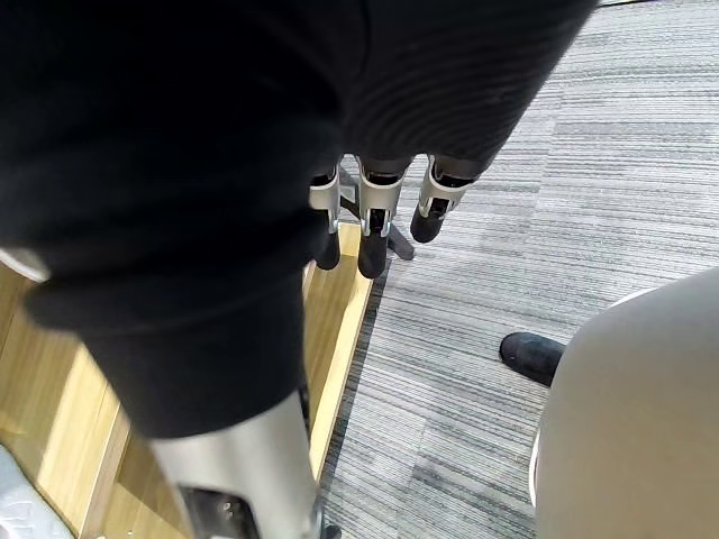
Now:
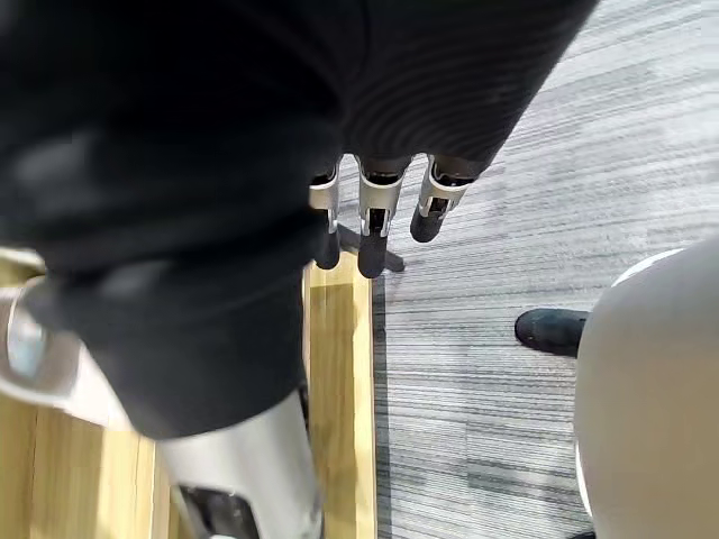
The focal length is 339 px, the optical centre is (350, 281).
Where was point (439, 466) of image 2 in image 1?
[390, 451]
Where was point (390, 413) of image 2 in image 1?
[358, 391]
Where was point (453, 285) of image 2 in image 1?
[454, 288]
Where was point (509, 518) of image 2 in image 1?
[440, 515]
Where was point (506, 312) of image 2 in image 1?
[497, 327]
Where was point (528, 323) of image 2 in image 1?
[514, 344]
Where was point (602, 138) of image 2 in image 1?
[642, 187]
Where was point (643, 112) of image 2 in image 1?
[689, 173]
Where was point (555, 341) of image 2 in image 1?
[534, 367]
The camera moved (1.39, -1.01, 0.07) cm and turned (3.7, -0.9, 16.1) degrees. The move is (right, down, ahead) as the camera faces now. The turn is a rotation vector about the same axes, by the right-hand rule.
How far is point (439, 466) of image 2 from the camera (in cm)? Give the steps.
Match in image 1: (390, 451)
Lens distortion: small
Corrected for the turn = (390, 451) rotated by (-3.7, 0.9, -16.1) degrees = (447, 460)
Disparity in x = 447 - 439 = 8 px, too small to triangulate
Depth ≈ 57.2 cm
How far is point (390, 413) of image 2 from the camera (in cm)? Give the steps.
Match in image 1: (358, 391)
Lens distortion: small
Corrected for the turn = (358, 391) rotated by (-3.7, 0.9, -16.1) degrees = (398, 408)
Disparity in x = 398 - 390 = 8 px, too small to triangulate
Depth ≈ 62.7 cm
